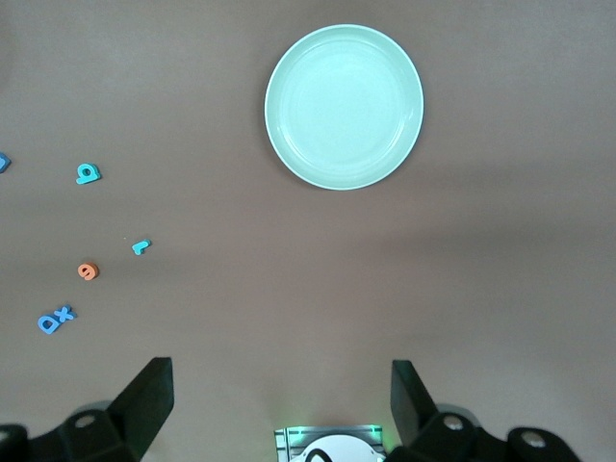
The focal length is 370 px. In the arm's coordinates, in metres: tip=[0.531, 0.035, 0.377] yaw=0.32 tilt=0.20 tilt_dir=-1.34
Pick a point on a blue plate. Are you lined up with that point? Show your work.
Blue plate: at (345, 96)
Spot straight below the gripper: (304, 190)
Offset right in the image ≈ 0.054 m
Offset up in the image ≈ 0.123 m
Image right, in the arm's axes = (cos(yaw), sin(yaw)) = (cos(0.32), sin(0.32)) = (0.949, 0.315)
Image up, in the arm's axes = (-sin(yaw), cos(yaw)) = (-0.315, 0.949)
Move = offset right × image right + offset up × image up = 0.054 × (0.949, 0.315) + 0.123 × (-0.315, 0.949) = (0.013, 0.134) m
Goal = tip + move = (0.531, 0.035) + (0.013, 0.134) = (0.544, 0.169) m
Distance to move = √(0.013² + 0.134²) = 0.135 m
Lined up (within 0.02 m)? 0.135 ≥ 0.02, so no
